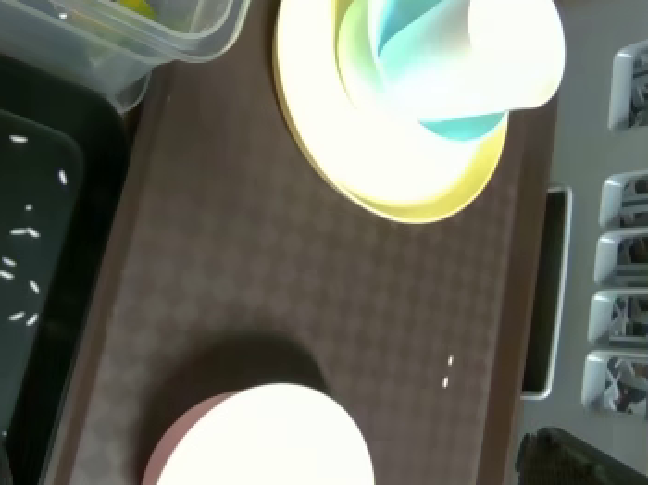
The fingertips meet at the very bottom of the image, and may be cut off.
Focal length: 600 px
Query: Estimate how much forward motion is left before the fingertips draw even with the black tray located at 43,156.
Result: around 198 millimeters
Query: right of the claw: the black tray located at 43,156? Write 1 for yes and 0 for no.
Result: 0
